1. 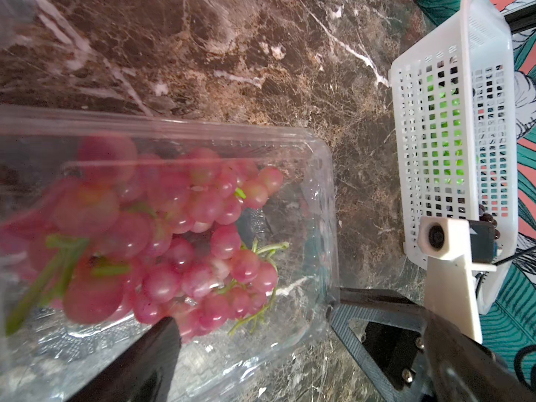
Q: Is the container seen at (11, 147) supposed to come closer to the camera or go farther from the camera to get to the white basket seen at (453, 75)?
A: Farther.
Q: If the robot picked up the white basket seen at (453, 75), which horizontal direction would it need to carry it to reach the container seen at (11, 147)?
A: Left.
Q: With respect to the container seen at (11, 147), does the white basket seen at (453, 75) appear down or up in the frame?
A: Up.
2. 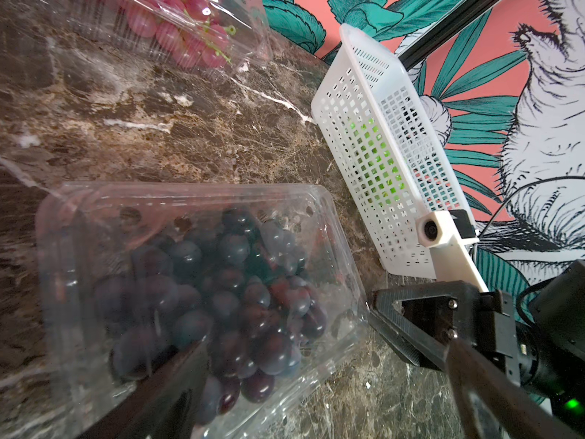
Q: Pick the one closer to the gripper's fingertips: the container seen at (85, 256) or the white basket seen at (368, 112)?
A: The container.
